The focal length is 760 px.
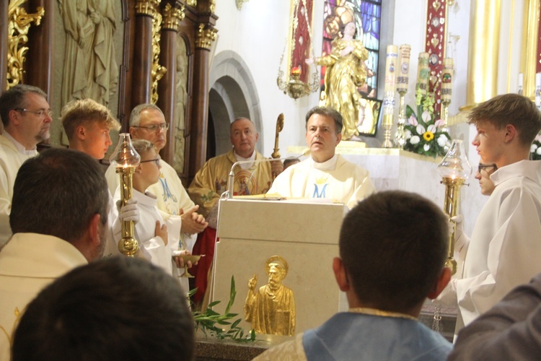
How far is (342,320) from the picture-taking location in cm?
157

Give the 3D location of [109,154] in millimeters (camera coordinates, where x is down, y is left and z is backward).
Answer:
(-219, 1339, -6312)

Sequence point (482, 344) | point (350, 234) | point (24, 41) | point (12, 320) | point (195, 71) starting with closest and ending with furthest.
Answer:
point (482, 344)
point (350, 234)
point (12, 320)
point (24, 41)
point (195, 71)

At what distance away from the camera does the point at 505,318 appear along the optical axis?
3.38ft

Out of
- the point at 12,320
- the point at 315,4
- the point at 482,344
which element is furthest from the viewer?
the point at 315,4

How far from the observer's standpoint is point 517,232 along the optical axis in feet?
10.1

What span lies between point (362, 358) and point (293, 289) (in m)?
2.00

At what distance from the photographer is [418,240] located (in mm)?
1554

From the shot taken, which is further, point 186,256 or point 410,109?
point 410,109

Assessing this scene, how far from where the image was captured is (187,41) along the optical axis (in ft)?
26.8

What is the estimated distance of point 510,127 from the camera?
3266 millimetres

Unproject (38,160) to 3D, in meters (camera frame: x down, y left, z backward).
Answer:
(-0.05, 0.61, -2.01)

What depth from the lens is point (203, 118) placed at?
838 centimetres

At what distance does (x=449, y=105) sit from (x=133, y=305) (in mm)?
13437

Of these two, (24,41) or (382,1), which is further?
(382,1)

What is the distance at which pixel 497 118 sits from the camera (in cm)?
328

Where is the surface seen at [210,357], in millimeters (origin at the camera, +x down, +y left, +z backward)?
(675, 228, -2910)

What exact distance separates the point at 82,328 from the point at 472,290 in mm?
2496

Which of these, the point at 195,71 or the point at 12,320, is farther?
the point at 195,71

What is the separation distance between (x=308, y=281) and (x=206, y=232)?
2.45 metres

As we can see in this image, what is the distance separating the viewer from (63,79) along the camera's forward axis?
19.0 feet

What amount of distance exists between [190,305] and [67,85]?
296 centimetres

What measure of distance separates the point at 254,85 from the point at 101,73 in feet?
15.0
